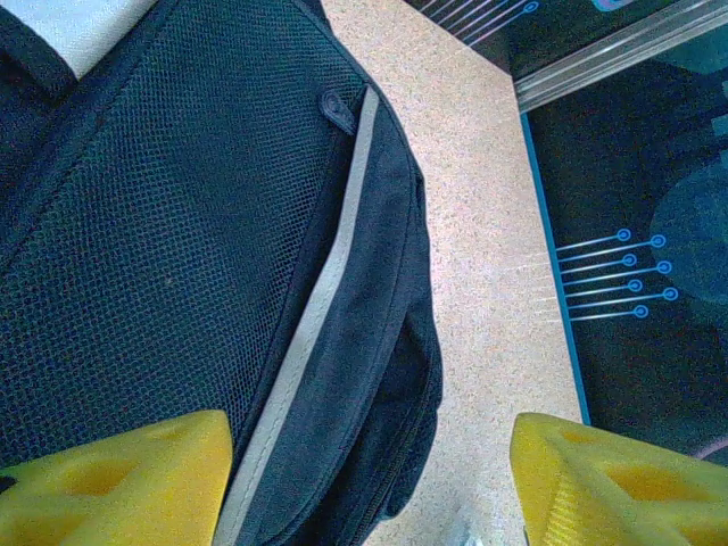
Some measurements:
1. Depth-wise, point (151, 112) or point (485, 297): which comes first?
The closer one is point (151, 112).
2. In this image, is point (582, 267) over 120 cm away from the camera?
no
3. Which is the more distant of point (506, 184) and point (456, 198)?
Point (506, 184), I'd say.
4. Please report the distance between the lens and point (444, 109).
I'd estimate 49.6 cm.
5. What's the depth to point (691, 23)?
Point (691, 23) sits about 55.3 cm away.
6. Let me check the distance from point (485, 297) to point (151, 112).
roughly 39.8 cm
